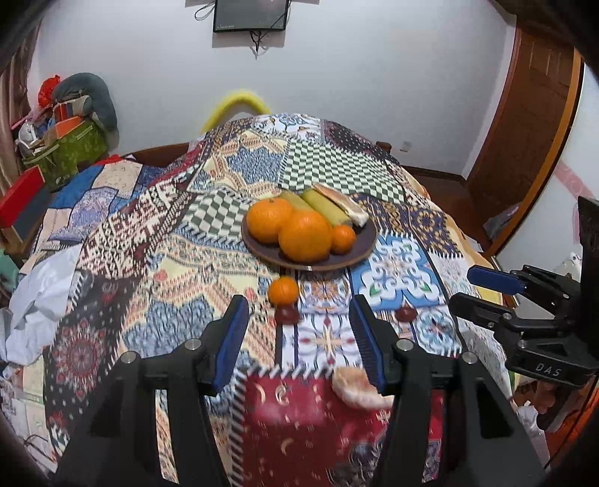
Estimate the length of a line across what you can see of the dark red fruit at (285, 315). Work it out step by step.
Physical span ≈ 2.6 cm
Edges: (274, 317), (299, 314)
Apparent span = √((299 - 274)² + (317 - 314)²) = 25 px
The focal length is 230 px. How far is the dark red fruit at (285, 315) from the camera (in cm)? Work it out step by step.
Depth = focal length × physical span / apparent span = 230 × 2.6 / 25 = 23.9 cm
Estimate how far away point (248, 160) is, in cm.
46.7
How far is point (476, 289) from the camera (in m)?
0.29
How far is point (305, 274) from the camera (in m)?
0.28
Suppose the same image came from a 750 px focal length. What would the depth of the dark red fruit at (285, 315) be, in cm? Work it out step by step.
Depth = focal length × physical span / apparent span = 750 × 2.6 / 25 = 78.0 cm
